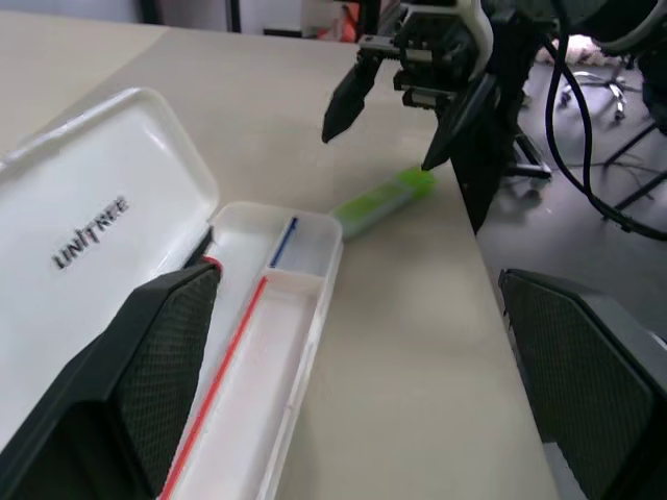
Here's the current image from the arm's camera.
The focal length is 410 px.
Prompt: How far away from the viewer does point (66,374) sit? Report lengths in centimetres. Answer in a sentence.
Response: Point (66,374) lies at roughly 6.0 cm from the camera.

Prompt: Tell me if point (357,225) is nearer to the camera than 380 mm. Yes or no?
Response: yes

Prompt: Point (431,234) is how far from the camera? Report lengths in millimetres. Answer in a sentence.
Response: Measured from the camera, point (431,234) is 301 mm away.

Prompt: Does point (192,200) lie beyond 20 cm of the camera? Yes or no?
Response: yes

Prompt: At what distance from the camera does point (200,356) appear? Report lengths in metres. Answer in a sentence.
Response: Looking through the camera, point (200,356) is about 0.089 m away.

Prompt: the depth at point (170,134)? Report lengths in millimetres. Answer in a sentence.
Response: The z-distance from the camera to point (170,134) is 261 mm.

